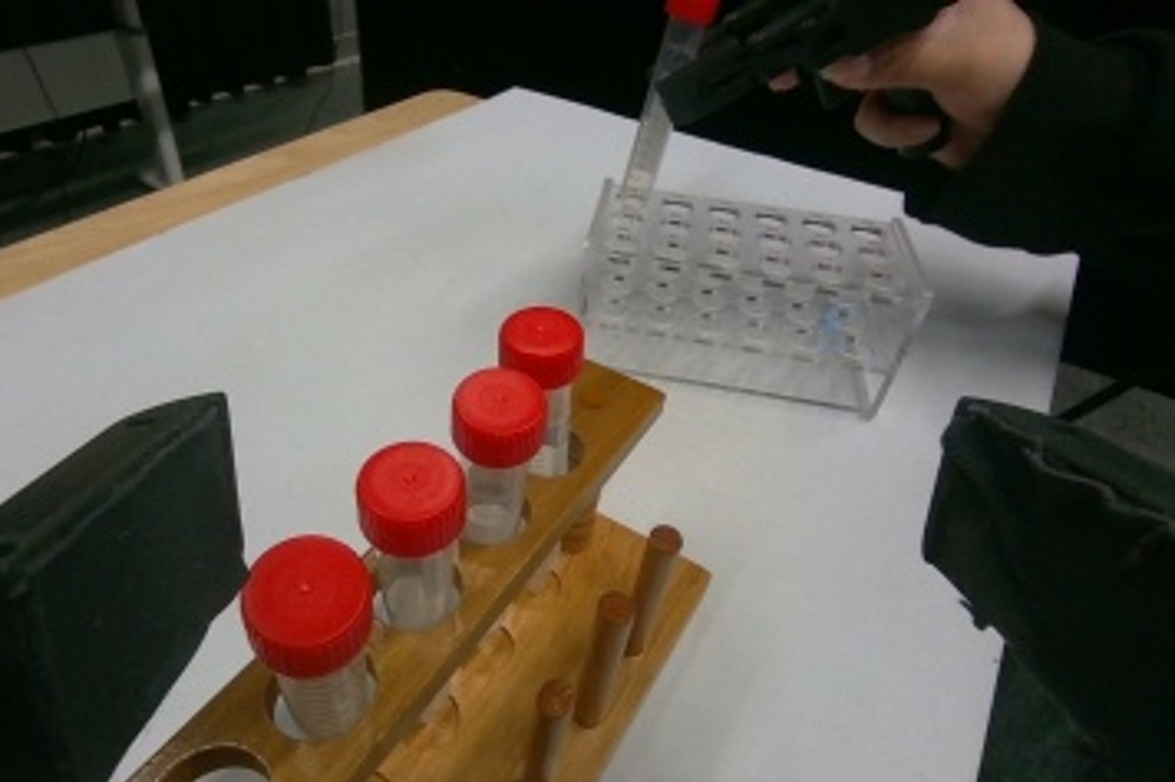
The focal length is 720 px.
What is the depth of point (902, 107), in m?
0.345
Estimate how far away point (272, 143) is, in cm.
212.3
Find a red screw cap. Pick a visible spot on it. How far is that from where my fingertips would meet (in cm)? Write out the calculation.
Where the fingertips would meet: pixel (576, 444), depth: about 11.4 cm
Red screw cap: pixel (542, 331), depth: about 17.5 cm
Forward = object depth - fingertip depth = 17.5 - 11.4 = 6.1 cm
Right of the fingertips: about -0.3 cm
Down from the fingertips: about -2.3 cm
Straight-line distance = sqrt(forward^2 + right^2 + down^2) = sqrt(6.1^2 + (-0.3)^2 + (-2.3)^2) = 6.5 cm
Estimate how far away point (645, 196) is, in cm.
37.7
